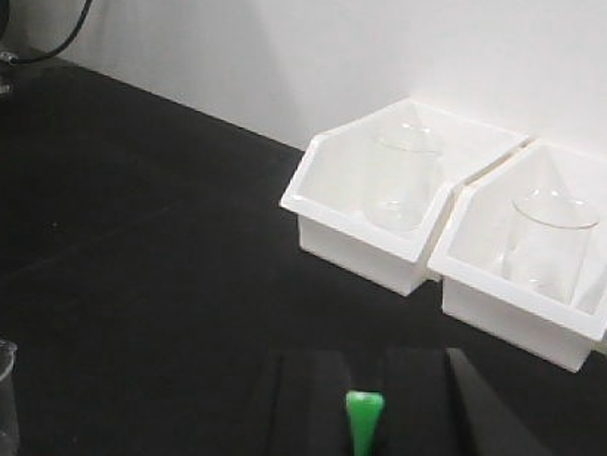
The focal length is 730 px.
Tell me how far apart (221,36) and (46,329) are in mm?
519

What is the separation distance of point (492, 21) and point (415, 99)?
13.0 centimetres

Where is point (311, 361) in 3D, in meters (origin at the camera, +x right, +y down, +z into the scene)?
(0.001, 0.021, 0.115)

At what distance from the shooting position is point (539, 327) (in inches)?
23.50

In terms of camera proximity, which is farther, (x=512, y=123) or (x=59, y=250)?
(x=512, y=123)

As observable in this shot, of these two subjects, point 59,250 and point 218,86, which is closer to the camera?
point 59,250

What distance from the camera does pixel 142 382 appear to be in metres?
0.554

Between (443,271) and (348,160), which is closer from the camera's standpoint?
(443,271)

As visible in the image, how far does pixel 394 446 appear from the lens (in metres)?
0.094

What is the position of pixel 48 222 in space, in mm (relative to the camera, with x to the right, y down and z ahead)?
(-250, -5, 747)

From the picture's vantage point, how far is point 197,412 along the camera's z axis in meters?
0.531

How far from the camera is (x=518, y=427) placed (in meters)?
0.093

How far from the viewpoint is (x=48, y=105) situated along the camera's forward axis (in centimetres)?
102.1

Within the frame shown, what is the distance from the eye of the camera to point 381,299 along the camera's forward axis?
26.37 inches

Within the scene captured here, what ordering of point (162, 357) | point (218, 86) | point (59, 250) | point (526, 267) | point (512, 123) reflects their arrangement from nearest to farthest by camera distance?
point (162, 357)
point (526, 267)
point (59, 250)
point (512, 123)
point (218, 86)

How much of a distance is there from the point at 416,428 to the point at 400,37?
773 mm

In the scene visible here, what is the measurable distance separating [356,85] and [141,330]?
42.3 cm

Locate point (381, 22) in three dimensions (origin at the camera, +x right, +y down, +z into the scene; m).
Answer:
(0.089, -0.236, 0.833)

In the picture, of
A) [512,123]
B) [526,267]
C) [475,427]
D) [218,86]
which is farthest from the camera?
[218,86]

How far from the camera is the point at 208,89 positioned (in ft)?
3.391

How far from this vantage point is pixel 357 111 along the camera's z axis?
0.894 m

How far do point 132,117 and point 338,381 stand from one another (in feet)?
3.103

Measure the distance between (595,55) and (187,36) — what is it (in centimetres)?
56.0
